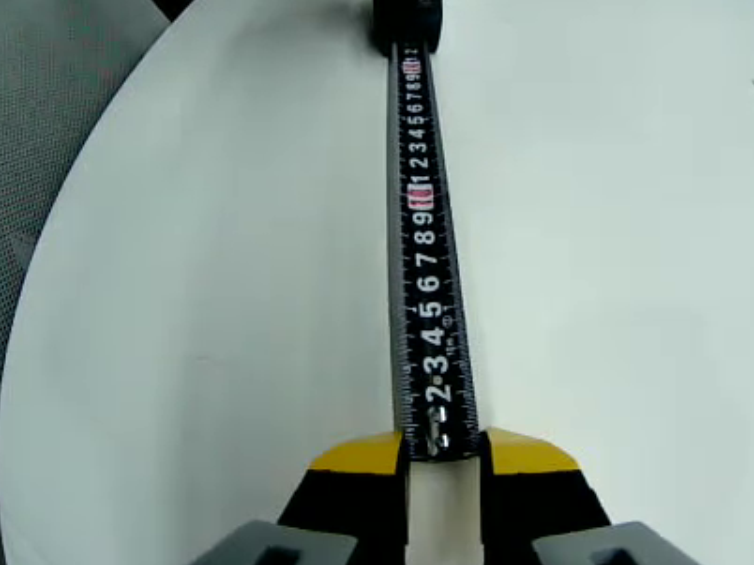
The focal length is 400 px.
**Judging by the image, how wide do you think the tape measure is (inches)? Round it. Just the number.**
1

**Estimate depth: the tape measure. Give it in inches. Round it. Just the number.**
5

